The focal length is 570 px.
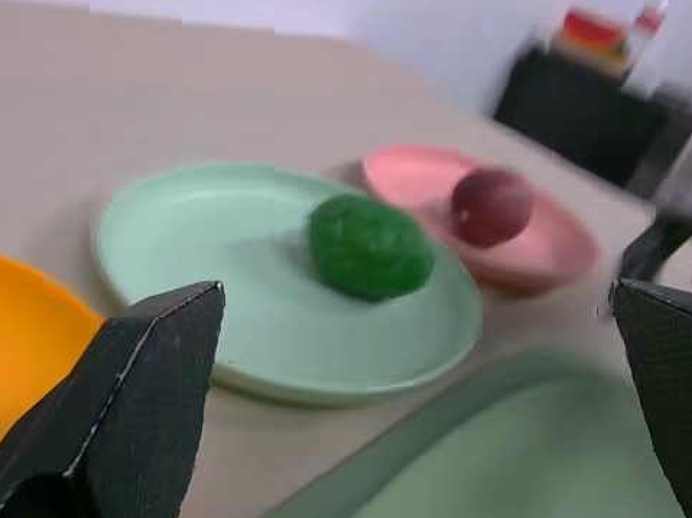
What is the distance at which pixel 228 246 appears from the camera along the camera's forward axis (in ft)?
1.04

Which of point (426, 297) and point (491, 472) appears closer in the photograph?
point (491, 472)

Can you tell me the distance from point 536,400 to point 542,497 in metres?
0.06

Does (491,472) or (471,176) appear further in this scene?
(471,176)

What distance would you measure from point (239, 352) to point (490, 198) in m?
0.23

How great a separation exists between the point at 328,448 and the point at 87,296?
123 millimetres

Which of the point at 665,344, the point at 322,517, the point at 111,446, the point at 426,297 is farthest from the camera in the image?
the point at 426,297

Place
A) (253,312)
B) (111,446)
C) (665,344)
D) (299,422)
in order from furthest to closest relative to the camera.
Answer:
(253,312) > (299,422) > (665,344) > (111,446)

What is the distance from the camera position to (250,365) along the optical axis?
240mm

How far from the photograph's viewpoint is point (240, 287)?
0.29 meters

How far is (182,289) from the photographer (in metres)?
0.10

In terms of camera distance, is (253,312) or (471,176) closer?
(253,312)

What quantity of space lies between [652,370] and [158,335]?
2.90 inches

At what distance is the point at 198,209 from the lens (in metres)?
0.34

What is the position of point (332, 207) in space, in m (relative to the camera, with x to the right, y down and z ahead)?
(-0.007, -0.028, 0.306)

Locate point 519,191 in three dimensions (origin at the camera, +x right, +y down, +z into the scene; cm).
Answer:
(12.4, -4.9, 40.2)

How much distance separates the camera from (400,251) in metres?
0.30

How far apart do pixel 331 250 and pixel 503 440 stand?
12.6 centimetres

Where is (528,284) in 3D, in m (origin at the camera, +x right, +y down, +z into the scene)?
(0.121, 0.017, 0.374)

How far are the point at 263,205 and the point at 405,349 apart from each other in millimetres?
138

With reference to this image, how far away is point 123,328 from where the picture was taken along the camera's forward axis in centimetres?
7.4

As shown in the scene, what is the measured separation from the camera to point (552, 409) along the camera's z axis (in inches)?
10.90

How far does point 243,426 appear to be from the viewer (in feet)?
0.72
